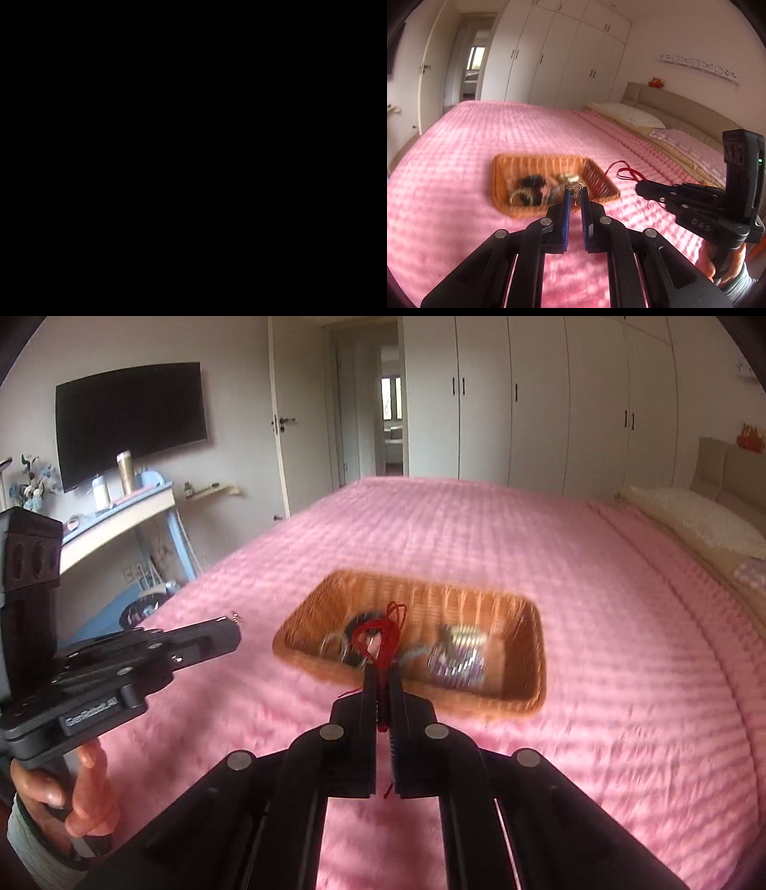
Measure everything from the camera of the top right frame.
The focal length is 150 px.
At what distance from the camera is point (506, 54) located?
4.562 feet

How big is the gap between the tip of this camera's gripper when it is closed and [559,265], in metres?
0.169

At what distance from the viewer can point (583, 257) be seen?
0.226 m

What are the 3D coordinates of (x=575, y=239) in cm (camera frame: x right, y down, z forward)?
(-0.1, 16.6, 25.9)

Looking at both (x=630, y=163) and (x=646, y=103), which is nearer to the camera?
(x=630, y=163)

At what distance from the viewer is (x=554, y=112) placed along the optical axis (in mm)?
1193

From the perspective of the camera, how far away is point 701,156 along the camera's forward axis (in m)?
0.676

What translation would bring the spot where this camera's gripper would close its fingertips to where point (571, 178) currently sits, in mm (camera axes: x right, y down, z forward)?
(-12, 21, 254)

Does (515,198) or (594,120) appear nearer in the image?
(515,198)

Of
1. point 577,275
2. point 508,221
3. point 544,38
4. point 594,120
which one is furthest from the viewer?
point 544,38

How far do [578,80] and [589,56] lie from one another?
44.4 centimetres

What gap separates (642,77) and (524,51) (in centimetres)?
171.9

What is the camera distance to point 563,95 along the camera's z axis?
209.0 centimetres

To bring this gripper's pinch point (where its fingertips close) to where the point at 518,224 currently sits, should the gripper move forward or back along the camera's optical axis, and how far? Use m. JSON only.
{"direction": "forward", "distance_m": 0.117}

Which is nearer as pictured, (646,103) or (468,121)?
(468,121)

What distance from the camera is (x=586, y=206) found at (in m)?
0.092

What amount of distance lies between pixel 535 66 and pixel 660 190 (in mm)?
2087

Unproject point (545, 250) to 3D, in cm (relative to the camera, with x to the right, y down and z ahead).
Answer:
(-1.7, 5.0, 6.5)

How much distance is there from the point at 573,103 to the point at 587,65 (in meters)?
0.669

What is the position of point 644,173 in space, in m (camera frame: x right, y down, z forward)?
(0.321, 0.078, 0.632)

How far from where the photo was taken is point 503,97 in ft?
5.565

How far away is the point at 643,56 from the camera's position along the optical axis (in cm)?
170.1

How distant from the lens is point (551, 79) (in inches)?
73.76

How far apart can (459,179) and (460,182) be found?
0.045 feet

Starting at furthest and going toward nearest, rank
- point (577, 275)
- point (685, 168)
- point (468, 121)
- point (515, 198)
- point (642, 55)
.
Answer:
1. point (642, 55)
2. point (685, 168)
3. point (468, 121)
4. point (515, 198)
5. point (577, 275)

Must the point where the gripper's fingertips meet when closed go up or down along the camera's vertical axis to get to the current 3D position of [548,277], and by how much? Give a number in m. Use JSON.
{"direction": "down", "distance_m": 0.160}

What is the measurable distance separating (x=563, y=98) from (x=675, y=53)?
1820 millimetres
